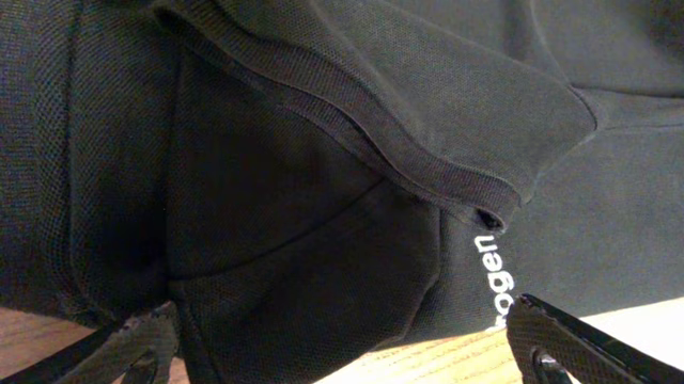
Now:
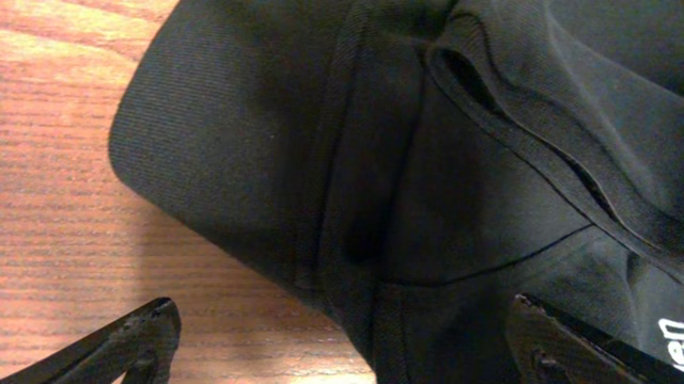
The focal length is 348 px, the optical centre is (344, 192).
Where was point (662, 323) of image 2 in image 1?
[476, 240]
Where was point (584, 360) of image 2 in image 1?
on the gripper
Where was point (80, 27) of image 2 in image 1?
out of view
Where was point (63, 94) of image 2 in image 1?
out of view
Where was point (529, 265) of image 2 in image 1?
[335, 223]
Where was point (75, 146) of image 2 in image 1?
out of view
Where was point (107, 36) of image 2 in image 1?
out of view
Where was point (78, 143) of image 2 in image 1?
out of view
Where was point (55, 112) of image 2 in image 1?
out of view
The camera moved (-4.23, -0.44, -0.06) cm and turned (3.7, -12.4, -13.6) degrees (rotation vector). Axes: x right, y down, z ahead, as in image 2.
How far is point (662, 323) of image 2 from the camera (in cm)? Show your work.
In image 1: (476, 240)
Lens distortion: small
Corrected for the turn = (476, 240) rotated by (-3.7, 12.4, 13.6) degrees = (553, 313)
Disparity in x = 553 - 662 = -109 px
Pixels from centre = 553 - 344 = 209 px
Depth = (focal length * move right - pixels from centre * move ahead) / disparity = (348 * (-4.23) - 209 * (-0.06)) / (-109) = (-1472.04 - (-12.54)) / (-109) = -1459.5 / (-109) = 13.4 cm
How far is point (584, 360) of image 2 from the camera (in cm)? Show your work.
In image 1: it moves with the camera, so can't triangulate
Depth ≈ 6.6 cm
